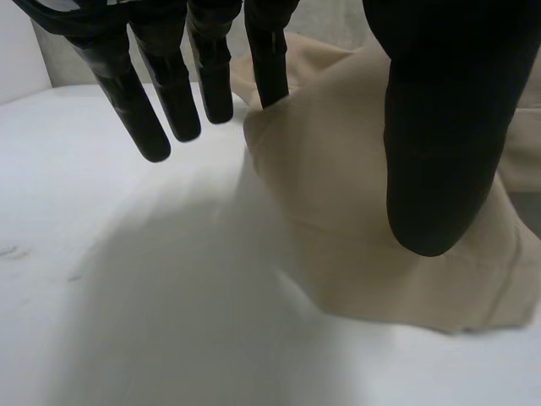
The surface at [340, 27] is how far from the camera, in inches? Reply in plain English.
Seen from the camera, the surface at [340, 27] lies at a depth of 25 inches.

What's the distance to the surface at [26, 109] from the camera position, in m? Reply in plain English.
Seen from the camera, the surface at [26, 109] lies at a depth of 0.51 metres.

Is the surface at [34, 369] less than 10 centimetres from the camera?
nope

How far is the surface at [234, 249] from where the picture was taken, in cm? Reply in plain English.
From the lens, the surface at [234, 249] is about 25 centimetres away.

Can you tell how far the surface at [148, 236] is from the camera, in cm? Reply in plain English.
From where the picture was taken, the surface at [148, 236] is about 26 centimetres away.

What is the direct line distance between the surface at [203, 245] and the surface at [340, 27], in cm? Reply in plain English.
In the real scene, the surface at [203, 245] and the surface at [340, 27] are separated by 56 centimetres, point to point.

